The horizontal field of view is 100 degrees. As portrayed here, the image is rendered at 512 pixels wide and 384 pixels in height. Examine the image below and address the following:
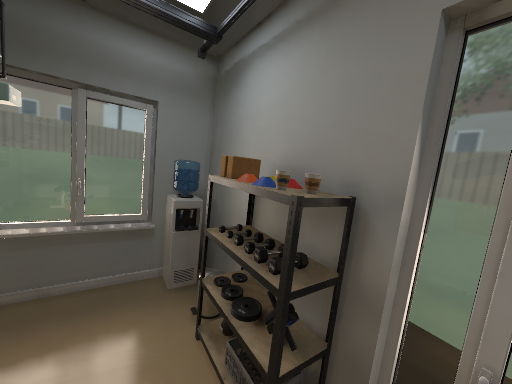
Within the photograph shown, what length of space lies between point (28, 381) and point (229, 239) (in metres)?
1.417

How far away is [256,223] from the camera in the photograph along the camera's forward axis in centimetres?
176.5

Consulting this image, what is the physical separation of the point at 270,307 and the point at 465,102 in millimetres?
2563

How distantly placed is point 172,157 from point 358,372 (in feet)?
7.645

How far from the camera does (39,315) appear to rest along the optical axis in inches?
68.67

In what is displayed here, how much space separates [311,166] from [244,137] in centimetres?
86.6

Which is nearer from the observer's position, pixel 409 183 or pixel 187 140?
pixel 409 183

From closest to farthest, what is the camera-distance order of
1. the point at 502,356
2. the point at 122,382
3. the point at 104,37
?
1. the point at 502,356
2. the point at 122,382
3. the point at 104,37

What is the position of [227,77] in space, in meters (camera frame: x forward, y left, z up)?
(2.282, 0.304, 1.221)

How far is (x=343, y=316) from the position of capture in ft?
3.604

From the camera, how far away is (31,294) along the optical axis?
6.230ft

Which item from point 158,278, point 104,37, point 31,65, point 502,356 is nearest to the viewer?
point 502,356

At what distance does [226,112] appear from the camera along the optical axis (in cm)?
228.0

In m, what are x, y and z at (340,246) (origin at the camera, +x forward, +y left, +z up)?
(1.123, -0.443, -0.286)

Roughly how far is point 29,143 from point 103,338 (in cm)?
301.2

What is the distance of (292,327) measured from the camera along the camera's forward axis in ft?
4.058

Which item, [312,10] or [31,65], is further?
[31,65]

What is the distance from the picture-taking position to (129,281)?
7.642ft

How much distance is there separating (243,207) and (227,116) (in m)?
1.007

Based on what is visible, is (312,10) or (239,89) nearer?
(312,10)

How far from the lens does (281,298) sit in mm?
875

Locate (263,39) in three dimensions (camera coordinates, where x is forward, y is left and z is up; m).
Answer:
(1.750, -0.061, 1.247)

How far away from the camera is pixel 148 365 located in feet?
4.698
